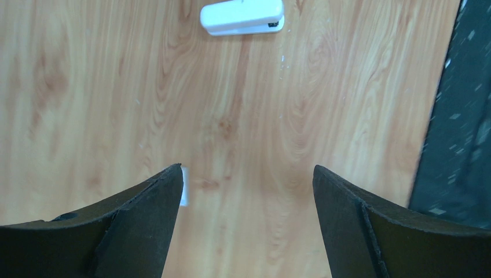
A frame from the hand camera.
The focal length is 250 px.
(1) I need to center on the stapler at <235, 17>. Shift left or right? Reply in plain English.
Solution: For the stapler at <235, 17>, it's left.
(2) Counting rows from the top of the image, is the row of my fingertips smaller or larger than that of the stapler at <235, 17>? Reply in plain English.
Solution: The row number is larger for the fingertips.
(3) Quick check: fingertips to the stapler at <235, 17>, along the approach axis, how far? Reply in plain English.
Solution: 23 centimeters ahead.
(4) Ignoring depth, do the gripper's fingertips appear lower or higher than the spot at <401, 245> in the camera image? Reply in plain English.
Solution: In the camera image, the gripper's fingertips appear higher than the spot at <401, 245>.
